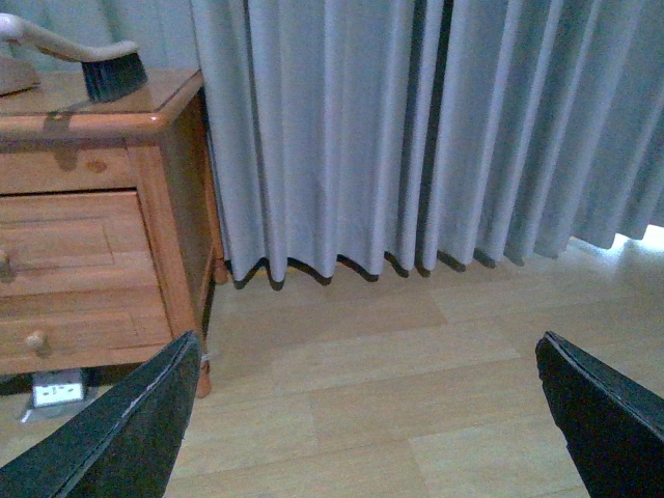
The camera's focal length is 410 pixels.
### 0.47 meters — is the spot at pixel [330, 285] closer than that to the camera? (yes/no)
no

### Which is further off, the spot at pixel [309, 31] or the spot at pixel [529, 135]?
the spot at pixel [529, 135]

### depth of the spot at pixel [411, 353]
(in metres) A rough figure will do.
~0.90 meters

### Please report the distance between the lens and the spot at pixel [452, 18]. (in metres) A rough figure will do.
~0.78 meters

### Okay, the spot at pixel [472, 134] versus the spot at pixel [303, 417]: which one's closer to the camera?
the spot at pixel [303, 417]

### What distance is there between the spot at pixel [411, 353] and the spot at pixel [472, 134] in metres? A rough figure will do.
~0.50 meters

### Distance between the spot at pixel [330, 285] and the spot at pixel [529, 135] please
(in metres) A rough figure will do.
~0.59 meters

